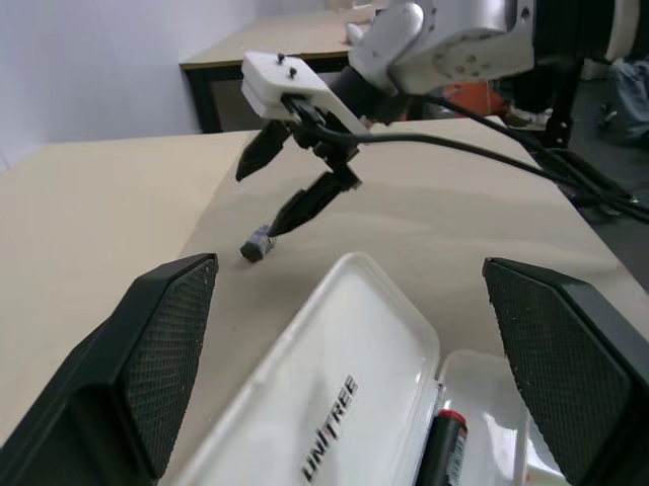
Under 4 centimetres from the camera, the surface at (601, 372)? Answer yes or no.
No.

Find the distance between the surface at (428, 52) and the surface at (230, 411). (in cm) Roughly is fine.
24 centimetres.

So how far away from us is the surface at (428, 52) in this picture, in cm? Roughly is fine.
25 centimetres.

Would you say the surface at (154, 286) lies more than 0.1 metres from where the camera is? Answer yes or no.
No.

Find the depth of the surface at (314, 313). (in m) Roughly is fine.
0.21 metres.

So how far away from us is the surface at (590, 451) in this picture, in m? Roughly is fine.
0.06 metres.

